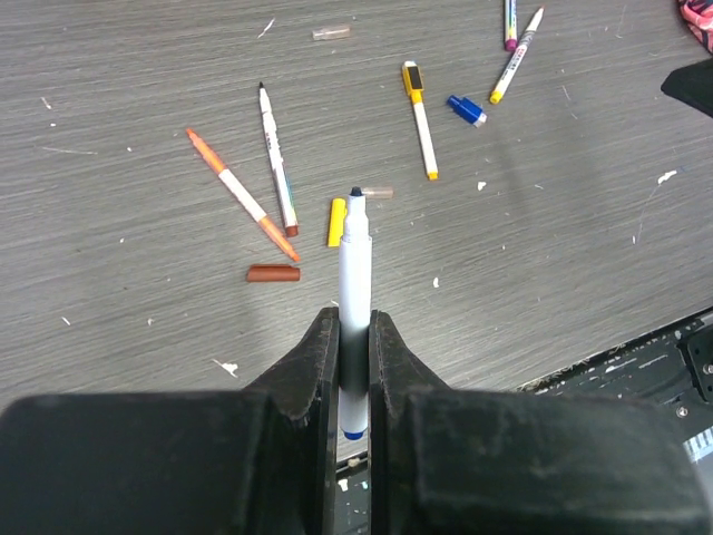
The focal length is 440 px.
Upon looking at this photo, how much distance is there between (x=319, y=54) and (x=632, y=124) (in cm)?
35.1

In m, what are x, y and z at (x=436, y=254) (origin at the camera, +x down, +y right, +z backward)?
(-0.013, 0.072, -0.396)

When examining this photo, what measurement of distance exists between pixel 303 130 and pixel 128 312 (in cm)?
20.4

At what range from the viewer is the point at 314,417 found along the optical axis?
78mm

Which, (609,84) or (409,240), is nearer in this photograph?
(409,240)

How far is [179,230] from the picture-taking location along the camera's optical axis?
13.46 inches

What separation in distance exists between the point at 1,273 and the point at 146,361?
118 millimetres

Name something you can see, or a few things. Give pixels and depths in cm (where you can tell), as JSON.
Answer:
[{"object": "yellow cap", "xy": [335, 222]}, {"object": "brown cap", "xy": [273, 273], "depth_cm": 34.7}, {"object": "white pen", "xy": [354, 262], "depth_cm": 12.0}, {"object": "orange pen", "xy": [240, 193], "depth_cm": 35.0}]

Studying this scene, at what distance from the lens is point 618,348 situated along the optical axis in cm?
43.9

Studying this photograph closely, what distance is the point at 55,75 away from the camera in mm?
332

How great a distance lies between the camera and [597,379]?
42.4cm

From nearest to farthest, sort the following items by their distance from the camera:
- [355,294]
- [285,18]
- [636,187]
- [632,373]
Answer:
[355,294] → [285,18] → [632,373] → [636,187]

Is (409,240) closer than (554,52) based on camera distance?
Yes

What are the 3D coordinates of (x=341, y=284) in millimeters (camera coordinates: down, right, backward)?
(4, -4, -124)

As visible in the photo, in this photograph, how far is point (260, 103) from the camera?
370 millimetres

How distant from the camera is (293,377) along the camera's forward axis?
88 millimetres

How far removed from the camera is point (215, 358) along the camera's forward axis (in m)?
0.34

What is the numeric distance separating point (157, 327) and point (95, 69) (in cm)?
20.9
